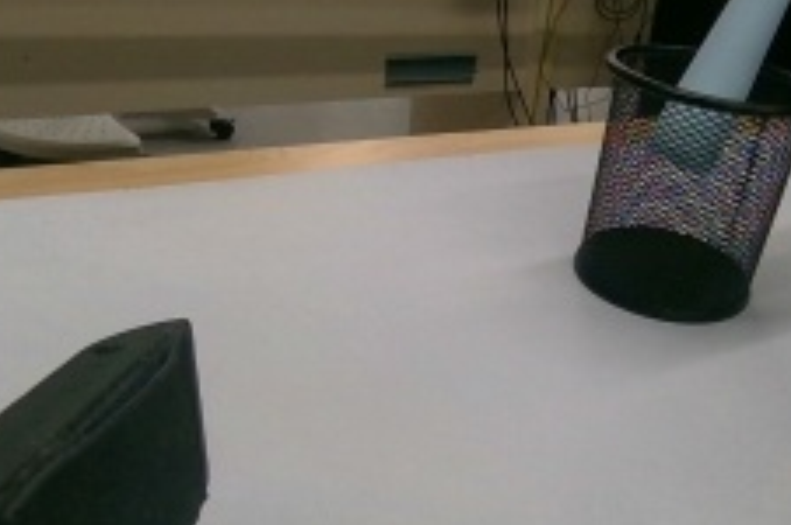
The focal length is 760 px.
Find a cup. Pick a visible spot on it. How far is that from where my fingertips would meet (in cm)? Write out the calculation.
Where the fingertips would meet: at (531, 355), depth ≈ 11.4 cm
Cup: at (694, 152), depth ≈ 29.3 cm
Ahead = object depth - fingertip depth = 29.3 - 11.4 = 17.9 cm
Right of the fingertips ≈ 7.8 cm
Down from the fingertips ≈ -6.6 cm
Total distance = √(ahead² + right² + down²) = √(17.9² + 7.8² + (-6.6)²) = 20.6 cm
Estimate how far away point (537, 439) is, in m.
0.25
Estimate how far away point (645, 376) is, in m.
0.29
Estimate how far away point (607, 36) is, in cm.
176.0
